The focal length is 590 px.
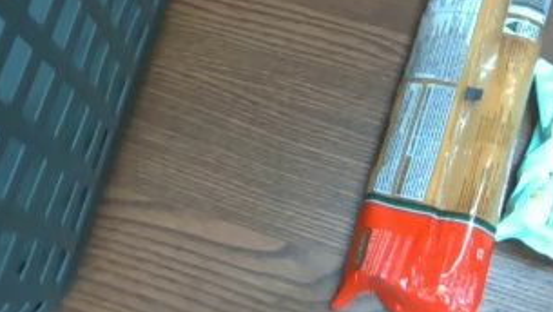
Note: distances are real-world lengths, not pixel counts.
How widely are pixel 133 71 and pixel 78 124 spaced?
0.239 ft

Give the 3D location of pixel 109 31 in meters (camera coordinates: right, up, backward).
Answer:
(-0.090, 0.067, -0.325)

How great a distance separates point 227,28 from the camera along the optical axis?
41.9 cm

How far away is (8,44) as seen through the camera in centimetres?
23.3

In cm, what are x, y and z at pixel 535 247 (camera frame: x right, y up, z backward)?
(14.9, -5.2, -32.7)

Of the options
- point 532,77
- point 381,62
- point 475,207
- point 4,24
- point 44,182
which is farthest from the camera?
point 381,62

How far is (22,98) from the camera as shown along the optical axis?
0.835 feet

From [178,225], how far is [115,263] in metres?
0.05

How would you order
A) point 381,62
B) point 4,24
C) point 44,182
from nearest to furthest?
1. point 4,24
2. point 44,182
3. point 381,62

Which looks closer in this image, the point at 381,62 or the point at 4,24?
the point at 4,24

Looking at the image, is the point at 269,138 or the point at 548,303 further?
the point at 269,138

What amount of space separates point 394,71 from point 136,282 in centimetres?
21.6

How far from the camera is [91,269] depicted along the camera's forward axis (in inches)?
15.00

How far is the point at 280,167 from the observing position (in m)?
0.38

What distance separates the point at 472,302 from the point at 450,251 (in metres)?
0.03

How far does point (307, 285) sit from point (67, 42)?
193 millimetres

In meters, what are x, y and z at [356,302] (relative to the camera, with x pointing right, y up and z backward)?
(0.049, -0.088, -0.353)

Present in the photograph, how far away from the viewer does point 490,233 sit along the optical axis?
32.5cm

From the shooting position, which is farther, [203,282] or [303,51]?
[303,51]

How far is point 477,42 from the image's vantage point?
1.149 ft

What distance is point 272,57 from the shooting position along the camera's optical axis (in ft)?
1.34

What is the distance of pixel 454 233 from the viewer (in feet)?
1.05

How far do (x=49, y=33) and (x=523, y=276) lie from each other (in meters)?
0.29
